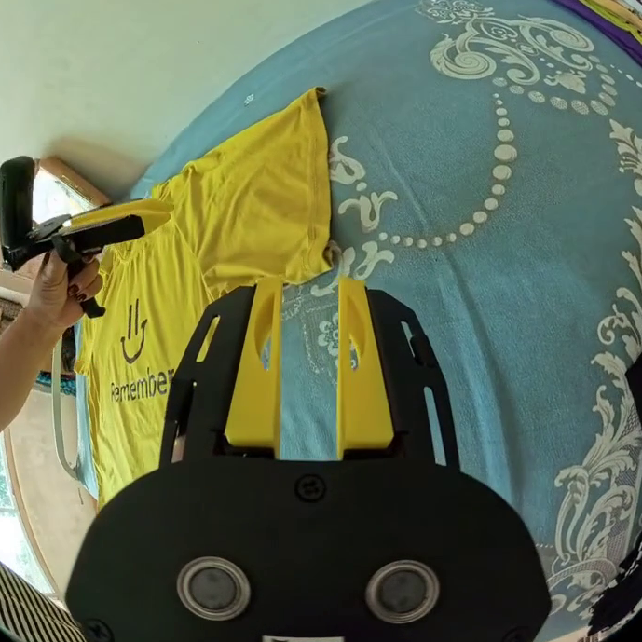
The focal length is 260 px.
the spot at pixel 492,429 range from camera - 6.1 inches
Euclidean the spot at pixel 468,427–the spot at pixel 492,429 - 0.7 inches
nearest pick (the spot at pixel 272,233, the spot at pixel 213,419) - the spot at pixel 213,419
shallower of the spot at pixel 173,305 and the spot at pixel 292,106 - the spot at pixel 292,106
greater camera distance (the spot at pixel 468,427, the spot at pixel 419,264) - the spot at pixel 419,264
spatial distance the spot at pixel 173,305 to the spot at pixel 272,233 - 8.4 inches
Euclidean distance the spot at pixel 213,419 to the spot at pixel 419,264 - 7.3 inches
